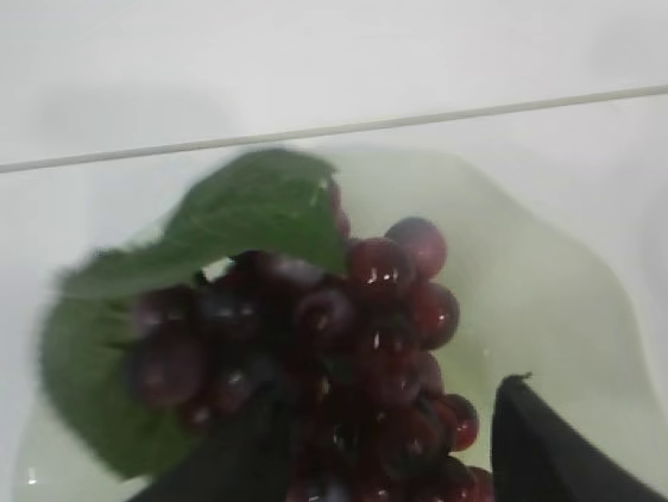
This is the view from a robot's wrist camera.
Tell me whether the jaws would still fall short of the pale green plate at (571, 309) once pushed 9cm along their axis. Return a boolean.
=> true
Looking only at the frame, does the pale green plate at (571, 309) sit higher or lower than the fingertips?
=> In the frame, the pale green plate at (571, 309) appears higher than the fingertips.
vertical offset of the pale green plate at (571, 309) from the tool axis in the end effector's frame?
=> It's 3.9cm down.
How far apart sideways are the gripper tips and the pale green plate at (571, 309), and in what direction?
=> Just about 8.1cm right.
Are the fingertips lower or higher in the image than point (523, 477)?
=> In the image, the fingertips appear higher than point (523, 477).
